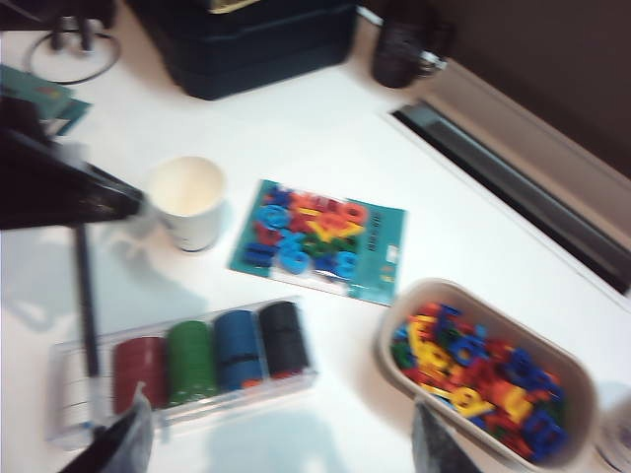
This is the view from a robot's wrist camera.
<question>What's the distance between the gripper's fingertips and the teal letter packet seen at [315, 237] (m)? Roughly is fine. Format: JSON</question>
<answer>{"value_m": 0.39}</answer>
